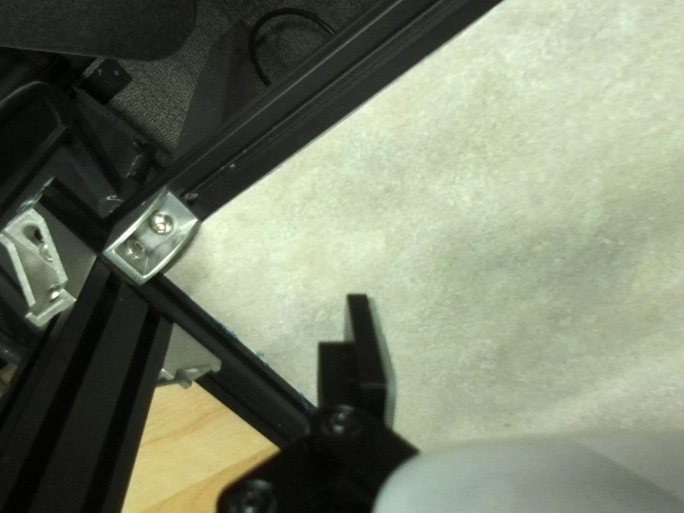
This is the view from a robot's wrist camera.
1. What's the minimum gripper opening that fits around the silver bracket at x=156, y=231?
The width across the silver bracket at x=156, y=231 works out to 2.3 cm.
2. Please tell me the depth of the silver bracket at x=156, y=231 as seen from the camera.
The camera is separated from the silver bracket at x=156, y=231 by 22.6 cm.
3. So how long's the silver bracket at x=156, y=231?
The actual length of the silver bracket at x=156, y=231 is close to 3.4 cm.
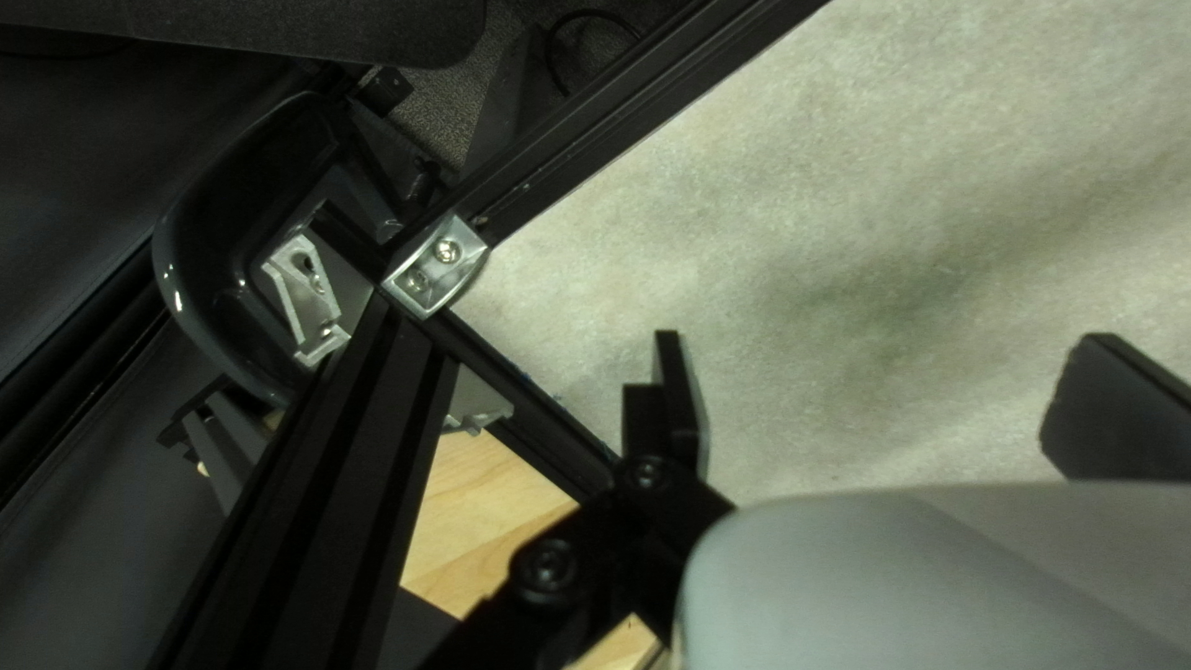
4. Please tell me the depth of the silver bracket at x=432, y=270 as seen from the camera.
The camera is separated from the silver bracket at x=432, y=270 by 22.6 cm.
